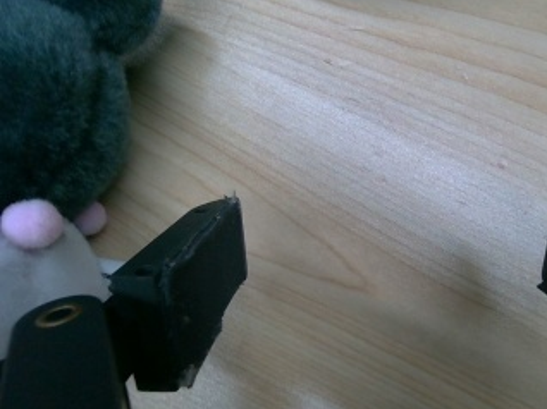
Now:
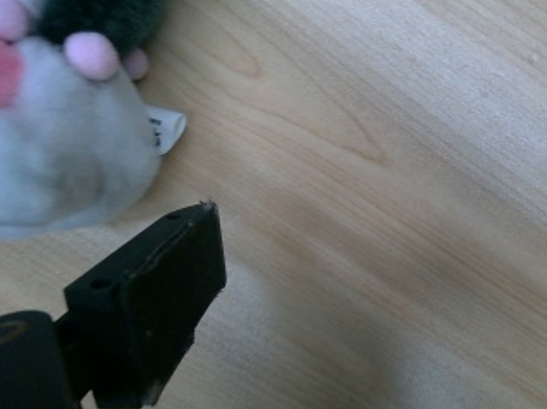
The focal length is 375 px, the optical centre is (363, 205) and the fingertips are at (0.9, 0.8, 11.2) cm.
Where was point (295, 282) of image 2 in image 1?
out of view
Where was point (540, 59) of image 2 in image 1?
[510, 163]
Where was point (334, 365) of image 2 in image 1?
out of view
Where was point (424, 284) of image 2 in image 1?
out of view
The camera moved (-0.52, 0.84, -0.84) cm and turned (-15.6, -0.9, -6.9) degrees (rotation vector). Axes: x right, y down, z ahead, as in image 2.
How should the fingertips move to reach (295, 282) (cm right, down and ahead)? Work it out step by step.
Same point in image 1: out of view, so can't triangulate
Depth by eye ≈ 12.4 cm
Right of the camera = (x − centre x) × depth / focal length = (295 − 363) × 12.4 / 375 = -2.2 cm
Down from the camera = (y − centre y) × depth / focal length = (282 − 205) × 12.4 / 375 = 2.5 cm
Offset = (right, down, depth) − fingertips = (-2.2, 2.5, 12.4) − (0.9, 0.8, 11.2) = (-3.1, 1.7, 1.2) cm
Between the fingers? no
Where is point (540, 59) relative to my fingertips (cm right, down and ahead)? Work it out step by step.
Same point in image 1: (510, 163)
Lens distortion: small, but the point shifts too little to triangulate reliably
Depth by eye ≈ 12.6 cm
Right of the camera = (x − centre x) × depth / focal length = (540 − 363) × 12.6 / 375 = 5.9 cm
Down from the camera = (y − centre y) × depth / focal length = (59 − 205) × 12.6 / 375 = -4.9 cm
Offset = (right, down, depth) − fingertips = (5.9, -4.9, 12.6) − (0.9, 0.8, 11.2) = (5.0, -5.7, 1.4) cm
Between the fingers? no
